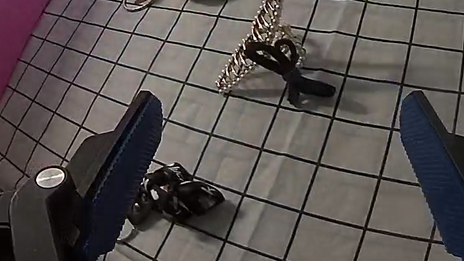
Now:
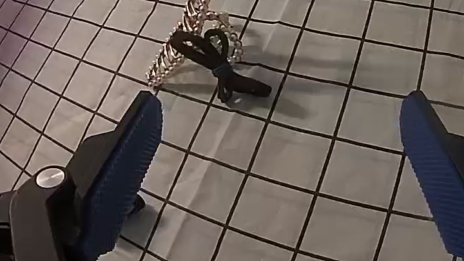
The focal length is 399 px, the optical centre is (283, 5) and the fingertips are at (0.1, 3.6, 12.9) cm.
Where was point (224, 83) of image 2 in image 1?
[292, 86]
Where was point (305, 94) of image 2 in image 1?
[363, 93]
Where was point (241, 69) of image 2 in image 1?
[306, 73]
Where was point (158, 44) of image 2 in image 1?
[225, 55]
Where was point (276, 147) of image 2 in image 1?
[341, 140]
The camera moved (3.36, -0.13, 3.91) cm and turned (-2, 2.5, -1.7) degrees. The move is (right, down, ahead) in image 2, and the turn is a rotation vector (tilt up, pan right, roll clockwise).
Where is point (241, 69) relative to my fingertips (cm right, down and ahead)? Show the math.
Same point in image 1: (306, 73)
Lens distortion: small
Corrected for the turn = (306, 73) rotated by (2, -2.5, 1.7) degrees = (287, 59)
Disparity in x = 287 - 241 = 46 px
Pixels from centre = 287 - 283 = 4 px
Depth = (focal length * move right - pixels from centre * move ahead) / disparity = (399 * 3.36 - 4 * 3.91) / 46 = (1340.64 - 15.64) / 46 = 1325 / 46 = 28.8 cm
Right of the camera = (x - centre x) * depth / focal length = (241 - 283) * 28.8 / 399 = -3.0 cm
Down from the camera = (y - centre y) * depth / focal length = (69 - 5) * 28.8 / 399 = 4.6 cm
From the fingertips = (right, down, depth) - fingertips = (-3.0, 4.6, 28.8) - (0.1, 3.6, 12.9) = (-3.1, 1.0, 15.9) cm
If I closed now, would that point be between the fingertips? no
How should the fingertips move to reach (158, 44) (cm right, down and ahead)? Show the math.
Same point in image 1: (225, 55)
Lens distortion: too large to triangulate
Estimated depth: about 32.3 cm
Right of the camera: about -10.5 cm
Down from the camera: about 3.3 cm
From the fingertips = (right, down, depth) - fingertips = (-10.5, 3.3, 32.3) - (0.1, 3.6, 12.9) = (-10.6, -0.3, 19.4) cm
If I closed now, would that point be between the fingertips? no
